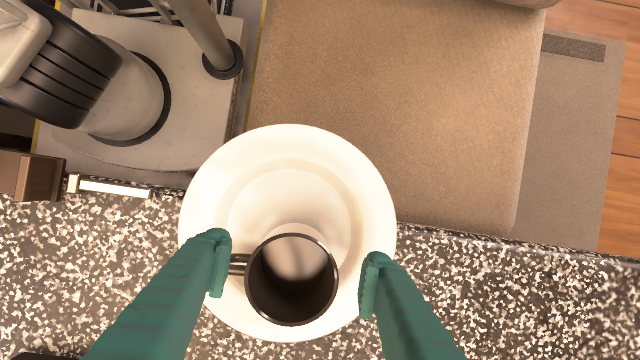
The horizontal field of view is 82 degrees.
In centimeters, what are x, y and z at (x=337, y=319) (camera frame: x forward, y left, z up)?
(44.0, -2.1, -16.7)

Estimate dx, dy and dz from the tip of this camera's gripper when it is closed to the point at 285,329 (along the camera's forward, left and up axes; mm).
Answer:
(142, 21, -105)

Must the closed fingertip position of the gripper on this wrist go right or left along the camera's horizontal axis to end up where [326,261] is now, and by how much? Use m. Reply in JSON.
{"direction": "right", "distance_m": 0.027}

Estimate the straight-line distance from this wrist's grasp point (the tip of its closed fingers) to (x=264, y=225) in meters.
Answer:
0.16

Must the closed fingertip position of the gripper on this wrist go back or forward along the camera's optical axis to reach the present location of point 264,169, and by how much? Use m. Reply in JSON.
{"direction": "forward", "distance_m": 0.150}

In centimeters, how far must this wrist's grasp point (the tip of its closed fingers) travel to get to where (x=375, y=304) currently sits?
7.0

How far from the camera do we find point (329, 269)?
413 mm

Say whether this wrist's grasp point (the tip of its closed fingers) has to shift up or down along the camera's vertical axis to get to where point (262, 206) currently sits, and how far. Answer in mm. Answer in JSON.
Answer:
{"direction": "up", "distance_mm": 40}

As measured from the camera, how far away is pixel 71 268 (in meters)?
0.44

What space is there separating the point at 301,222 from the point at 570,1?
4.549 ft

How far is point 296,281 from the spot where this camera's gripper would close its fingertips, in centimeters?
15.5

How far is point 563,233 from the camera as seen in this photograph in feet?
4.11

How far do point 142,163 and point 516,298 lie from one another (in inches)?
28.86

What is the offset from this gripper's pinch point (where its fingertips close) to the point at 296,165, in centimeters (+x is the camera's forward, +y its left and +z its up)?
(15.3, 0.9, 9.0)

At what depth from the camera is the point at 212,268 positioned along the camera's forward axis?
0.25 metres

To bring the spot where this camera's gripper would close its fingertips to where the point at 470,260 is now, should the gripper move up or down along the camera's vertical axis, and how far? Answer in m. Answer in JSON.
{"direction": "down", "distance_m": 0.030}

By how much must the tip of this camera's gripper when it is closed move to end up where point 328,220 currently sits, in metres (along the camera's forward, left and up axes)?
(0.159, -0.030, 0.023)

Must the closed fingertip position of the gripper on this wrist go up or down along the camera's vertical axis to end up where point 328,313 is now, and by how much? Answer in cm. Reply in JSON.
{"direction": "down", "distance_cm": 8.7}

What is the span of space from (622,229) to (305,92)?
1.27 metres

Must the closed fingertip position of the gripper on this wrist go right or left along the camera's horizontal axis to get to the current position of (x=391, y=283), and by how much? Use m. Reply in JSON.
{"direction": "right", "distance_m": 0.065}
